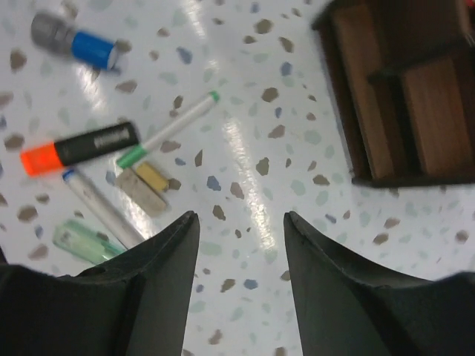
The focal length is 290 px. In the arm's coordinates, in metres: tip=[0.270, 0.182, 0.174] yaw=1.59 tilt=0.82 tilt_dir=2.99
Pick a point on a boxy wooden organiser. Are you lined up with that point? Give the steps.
Boxy wooden organiser: at (403, 48)
Going straight down, the gripper lands at: (214, 188)
Gap right in the picture: about 0.165 m
Gap up in the picture: about 0.130 m
Picture right, in the arm's axes = (cos(yaw), sin(yaw)) = (cos(1.59), sin(1.59)) = (-0.019, 1.000)
Picture up, in the arm's axes = (-sin(yaw), cos(yaw)) = (-1.000, -0.019)
Move = gap right * picture right + gap up * picture up = 0.165 * (-0.019, 1.000) + 0.130 * (-1.000, -0.019) = (-0.133, 0.163) m
Goal = tip + move = (0.270, 0.182) + (-0.133, 0.163) = (0.137, 0.345) m
Length of the move = sqrt((-0.133)^2 + 0.163^2) = 0.210 m
Lined up (within 0.02 m)? 0.210 >= 0.02, so no
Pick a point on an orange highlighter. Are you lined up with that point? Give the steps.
Orange highlighter: at (53, 156)
Going straight down, the gripper lands at: (214, 188)
Gap right in the picture: about -0.150 m
Gap up in the picture: about 0.035 m
Picture right, in the arm's axes = (cos(yaw), sin(yaw)) = (cos(1.59), sin(1.59)) = (-0.019, 1.000)
Picture up, in the arm's axes = (-sin(yaw), cos(yaw)) = (-1.000, -0.019)
Move = gap right * picture right + gap up * picture up = -0.150 * (-0.019, 1.000) + 0.035 * (-1.000, -0.019) = (-0.032, -0.151) m
Goal = tip + move = (0.270, 0.182) + (-0.032, -0.151) = (0.238, 0.031) m
Length of the move = sqrt((-0.032)^2 + (-0.151)^2) = 0.154 m
Lined up (within 0.02 m)? 0.154 >= 0.02, so no
